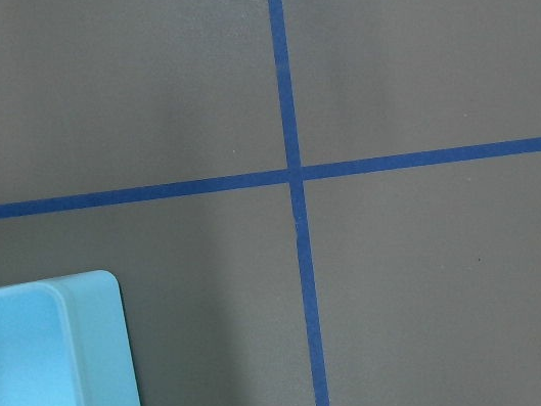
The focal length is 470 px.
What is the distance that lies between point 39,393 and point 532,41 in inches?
17.33

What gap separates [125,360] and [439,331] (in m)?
0.226

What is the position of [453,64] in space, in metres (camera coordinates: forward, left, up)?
(0.339, -0.133, 0.100)

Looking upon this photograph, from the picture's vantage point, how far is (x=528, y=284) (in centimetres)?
34.2

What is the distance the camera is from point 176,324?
34.8cm

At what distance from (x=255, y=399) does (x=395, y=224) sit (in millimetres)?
164

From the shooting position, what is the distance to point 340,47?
13.40 inches

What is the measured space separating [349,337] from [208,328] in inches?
4.08

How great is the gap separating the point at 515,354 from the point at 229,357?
0.690 ft

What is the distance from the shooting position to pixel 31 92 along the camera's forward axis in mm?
346

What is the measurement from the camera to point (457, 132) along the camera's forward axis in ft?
1.115

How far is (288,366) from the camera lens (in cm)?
34.7

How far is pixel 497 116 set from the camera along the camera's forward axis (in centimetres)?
33.9

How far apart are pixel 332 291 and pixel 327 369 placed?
5.7 centimetres

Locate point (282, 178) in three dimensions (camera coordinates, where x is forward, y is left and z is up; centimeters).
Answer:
(34.4, -0.9, 1.8)

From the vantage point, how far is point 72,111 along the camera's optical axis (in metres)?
0.346

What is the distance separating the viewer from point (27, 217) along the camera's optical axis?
34.8cm

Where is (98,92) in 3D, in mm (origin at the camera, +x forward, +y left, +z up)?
(345, 125, 80)
